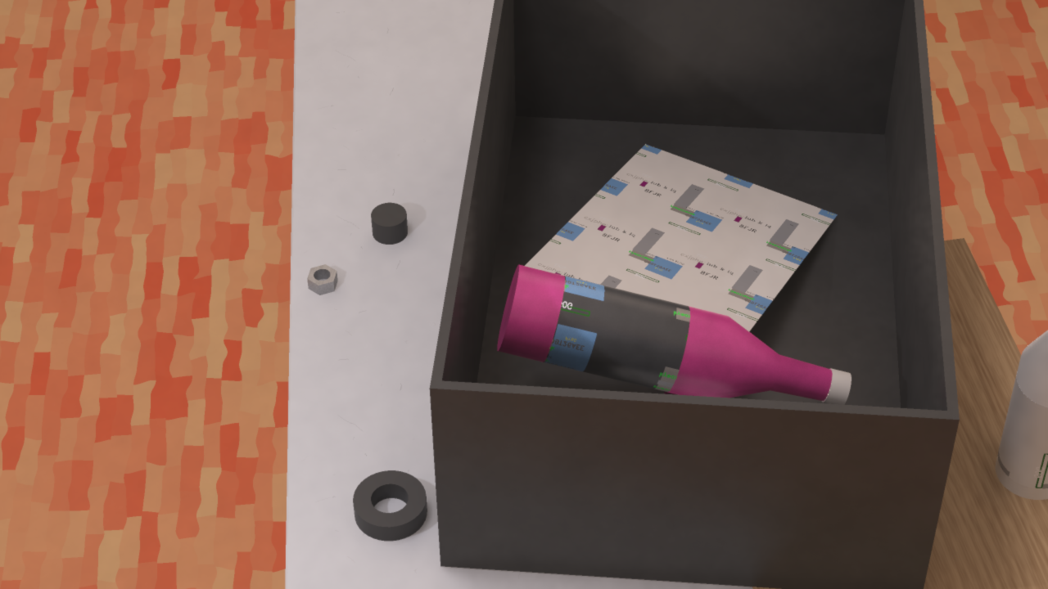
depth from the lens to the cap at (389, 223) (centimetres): 196
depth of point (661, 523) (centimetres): 163
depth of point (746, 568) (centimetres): 166
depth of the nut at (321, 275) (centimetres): 194
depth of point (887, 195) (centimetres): 202
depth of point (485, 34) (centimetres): 222
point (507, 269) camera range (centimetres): 195
